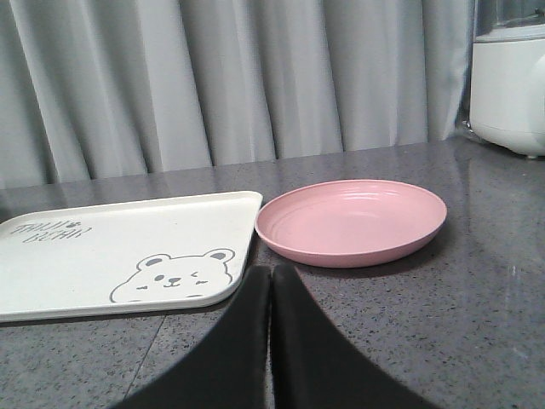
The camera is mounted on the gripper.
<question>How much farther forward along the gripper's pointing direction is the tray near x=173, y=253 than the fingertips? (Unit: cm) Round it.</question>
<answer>31 cm.</answer>
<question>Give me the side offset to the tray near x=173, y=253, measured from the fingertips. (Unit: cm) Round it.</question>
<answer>Left: 11 cm.</answer>
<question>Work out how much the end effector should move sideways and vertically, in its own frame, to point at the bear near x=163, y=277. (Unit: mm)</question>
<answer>Left: 104 mm, down: 157 mm.</answer>
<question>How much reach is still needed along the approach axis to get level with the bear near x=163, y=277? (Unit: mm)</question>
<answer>257 mm.</answer>
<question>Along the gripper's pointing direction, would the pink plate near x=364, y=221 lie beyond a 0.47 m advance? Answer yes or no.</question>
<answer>No.</answer>
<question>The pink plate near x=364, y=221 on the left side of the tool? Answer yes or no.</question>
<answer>No.</answer>
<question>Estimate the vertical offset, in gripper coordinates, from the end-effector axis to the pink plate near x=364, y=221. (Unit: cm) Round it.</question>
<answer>Down: 13 cm.</answer>
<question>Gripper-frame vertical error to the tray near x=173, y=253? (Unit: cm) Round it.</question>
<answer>Down: 16 cm.</answer>
